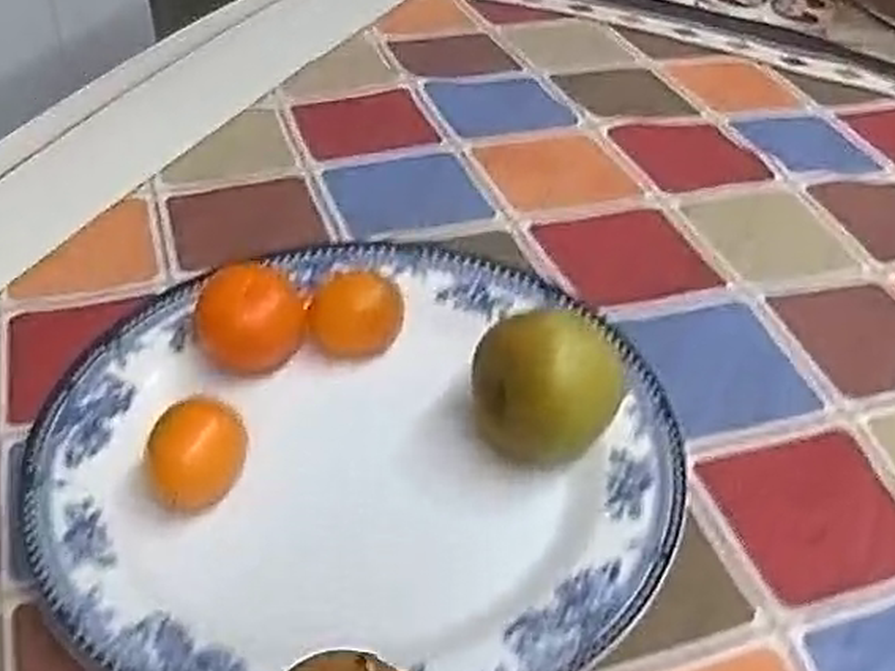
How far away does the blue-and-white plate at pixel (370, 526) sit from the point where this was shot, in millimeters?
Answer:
Approx. 303 millimeters.
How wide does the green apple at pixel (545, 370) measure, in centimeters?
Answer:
Approx. 4.8 centimeters.
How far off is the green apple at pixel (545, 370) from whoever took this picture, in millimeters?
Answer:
Approx. 290 millimeters.
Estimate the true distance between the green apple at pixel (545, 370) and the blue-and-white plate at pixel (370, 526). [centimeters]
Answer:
Approx. 7.2 centimeters.
